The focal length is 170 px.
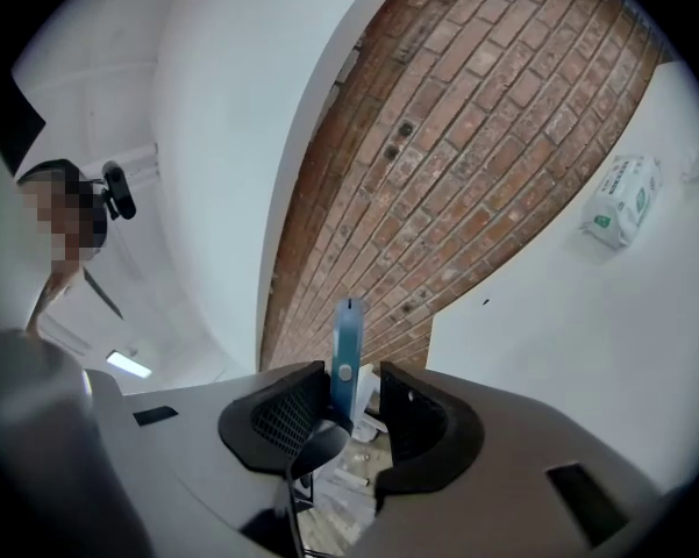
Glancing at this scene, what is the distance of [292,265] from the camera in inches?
31.41

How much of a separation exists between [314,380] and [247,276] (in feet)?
2.831

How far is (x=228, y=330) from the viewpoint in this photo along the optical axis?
1744 millimetres

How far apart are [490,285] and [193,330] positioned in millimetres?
4466

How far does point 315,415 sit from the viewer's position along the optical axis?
83mm

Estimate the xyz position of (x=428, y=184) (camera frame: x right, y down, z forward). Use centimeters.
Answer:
(20.1, -24.1, 39.4)

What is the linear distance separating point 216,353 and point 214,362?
0.181 m

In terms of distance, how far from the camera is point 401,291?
60.1 cm

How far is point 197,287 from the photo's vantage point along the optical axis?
1540 mm

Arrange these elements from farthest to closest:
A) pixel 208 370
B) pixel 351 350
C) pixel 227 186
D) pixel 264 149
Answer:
pixel 208 370 > pixel 227 186 > pixel 264 149 > pixel 351 350

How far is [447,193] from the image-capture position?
0.384 meters

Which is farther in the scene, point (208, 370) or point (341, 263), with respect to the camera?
point (208, 370)

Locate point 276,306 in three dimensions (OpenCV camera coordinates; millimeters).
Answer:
(-482, 180, 1101)

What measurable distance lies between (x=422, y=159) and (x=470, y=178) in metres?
0.125

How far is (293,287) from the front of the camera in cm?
88.6

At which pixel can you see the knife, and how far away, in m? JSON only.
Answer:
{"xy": [349, 337], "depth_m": 0.095}

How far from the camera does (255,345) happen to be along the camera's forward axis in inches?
58.06

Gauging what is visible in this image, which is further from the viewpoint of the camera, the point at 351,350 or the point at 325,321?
the point at 325,321
